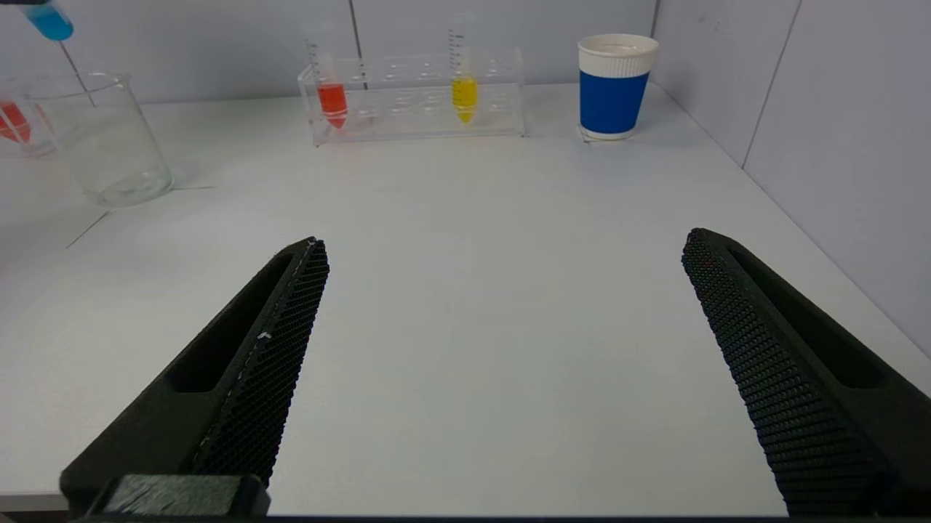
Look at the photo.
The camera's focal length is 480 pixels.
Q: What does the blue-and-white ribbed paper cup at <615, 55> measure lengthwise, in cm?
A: Around 10.8 centimeters.
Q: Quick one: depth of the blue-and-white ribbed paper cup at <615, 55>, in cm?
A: Around 43.9 centimeters.
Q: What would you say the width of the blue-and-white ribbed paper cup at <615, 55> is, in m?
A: Around 0.062 meters.
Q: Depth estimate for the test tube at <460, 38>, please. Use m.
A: Around 0.495 meters.
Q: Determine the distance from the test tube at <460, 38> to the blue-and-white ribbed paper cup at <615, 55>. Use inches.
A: Around 6.4 inches.
